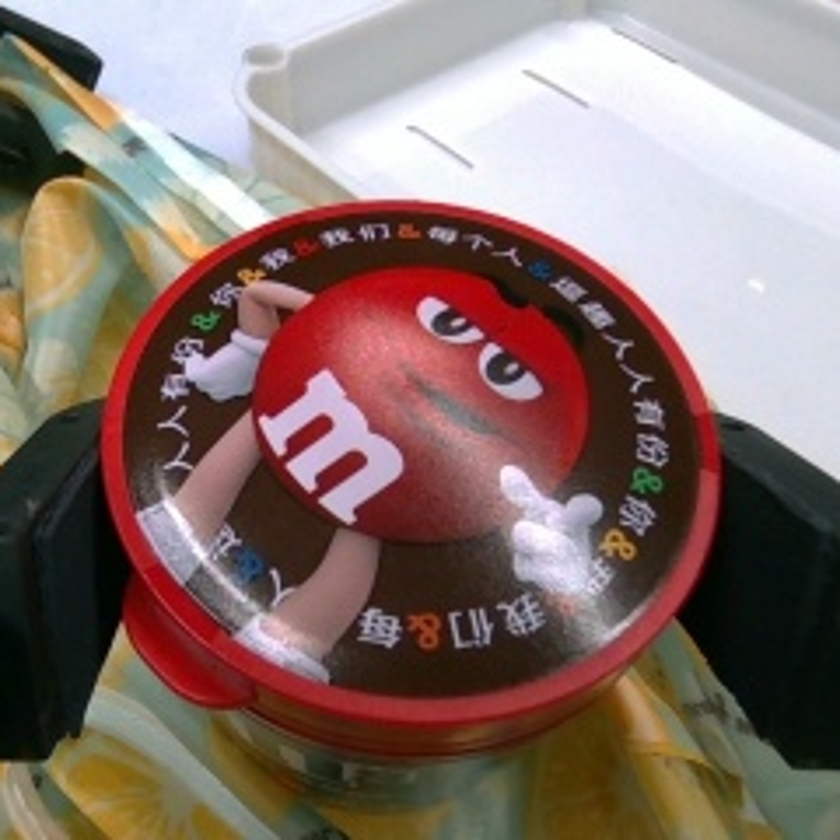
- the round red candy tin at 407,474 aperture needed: 0.06 m.
